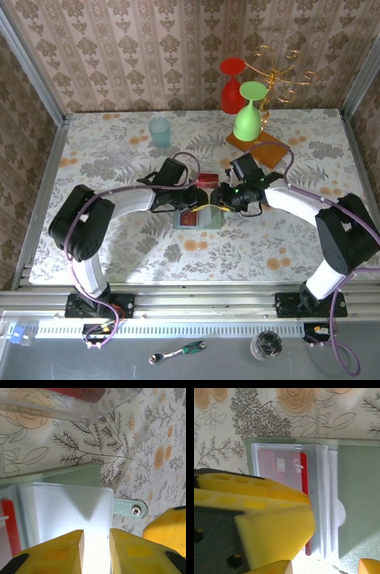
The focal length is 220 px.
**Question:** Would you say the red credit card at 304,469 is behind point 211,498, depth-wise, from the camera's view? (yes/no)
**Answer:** Yes

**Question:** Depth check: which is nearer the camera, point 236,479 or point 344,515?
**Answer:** Point 236,479 is nearer the lens.

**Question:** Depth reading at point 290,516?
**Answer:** Around 0.103 m.

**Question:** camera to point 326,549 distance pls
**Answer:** 0.175 m.

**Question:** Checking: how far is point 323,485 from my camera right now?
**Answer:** 0.162 m or so.

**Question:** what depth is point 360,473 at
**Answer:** Point 360,473 sits about 0.138 m away.

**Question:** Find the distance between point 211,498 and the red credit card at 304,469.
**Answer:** Just about 0.079 m.

